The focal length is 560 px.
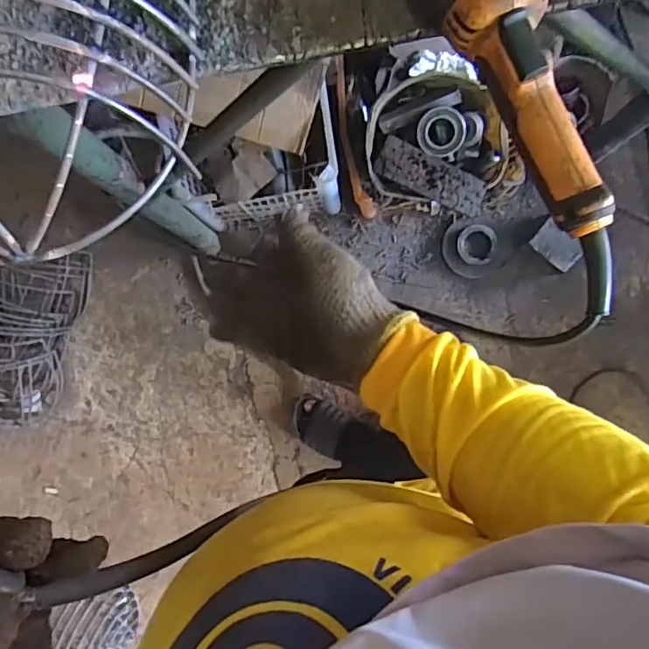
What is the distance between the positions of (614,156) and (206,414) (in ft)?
3.443

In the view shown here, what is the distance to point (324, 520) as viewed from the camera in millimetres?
322

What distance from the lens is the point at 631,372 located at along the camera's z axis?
1.244 m

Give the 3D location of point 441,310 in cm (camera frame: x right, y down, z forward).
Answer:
(25.8, -3.0, 124.2)

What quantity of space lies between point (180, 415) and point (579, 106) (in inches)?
41.43

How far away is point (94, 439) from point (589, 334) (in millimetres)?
1122

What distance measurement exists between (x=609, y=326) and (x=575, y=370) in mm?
116

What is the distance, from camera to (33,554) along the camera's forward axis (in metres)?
0.268

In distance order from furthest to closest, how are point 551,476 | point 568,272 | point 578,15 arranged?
point 568,272 > point 578,15 > point 551,476

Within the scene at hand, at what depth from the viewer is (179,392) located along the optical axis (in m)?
1.270

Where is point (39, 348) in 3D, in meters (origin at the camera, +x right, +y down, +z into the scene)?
(-0.616, 0.052, 1.214)

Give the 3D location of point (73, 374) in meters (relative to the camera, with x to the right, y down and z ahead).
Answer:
(-0.568, 0.114, 1.273)

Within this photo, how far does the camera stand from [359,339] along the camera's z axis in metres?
0.400

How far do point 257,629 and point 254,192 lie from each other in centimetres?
94.1

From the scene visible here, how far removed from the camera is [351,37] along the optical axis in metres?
0.376

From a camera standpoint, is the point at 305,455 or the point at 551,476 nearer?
the point at 551,476

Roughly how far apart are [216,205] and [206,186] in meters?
0.040

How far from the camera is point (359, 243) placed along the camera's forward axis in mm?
1238

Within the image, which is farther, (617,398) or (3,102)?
(617,398)

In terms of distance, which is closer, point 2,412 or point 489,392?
point 489,392

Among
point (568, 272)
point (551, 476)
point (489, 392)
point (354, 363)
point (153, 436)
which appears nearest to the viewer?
point (551, 476)

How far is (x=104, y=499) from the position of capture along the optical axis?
128.0 centimetres

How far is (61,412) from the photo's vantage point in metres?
1.277
